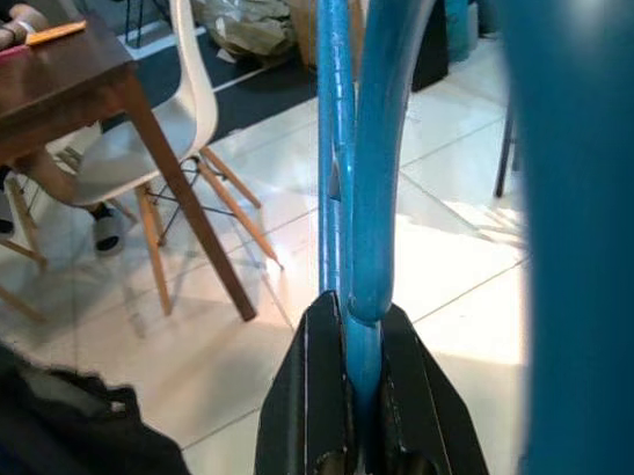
Input: Which is nearest the camera out of the spot at pixel (378, 234) and the spot at pixel (191, 128)?
Output: The spot at pixel (378, 234).
Input: From the viewpoint of this shot, is the spot at pixel (627, 344) under 2.1 cm away?
Output: No.
Input: How far is the spot at pixel (109, 183) from where the picture was taken?
Output: 106.5 cm.
Input: distance camera the spot at pixel (144, 181)
Output: 104.6 cm.
Input: how far is the spot at pixel (109, 183) from the spot at pixel (144, 181) in real life
Output: 9.0 cm.
Input: how about the spot at pixel (366, 433), is it farther than 15 cm from the camera
Output: No.
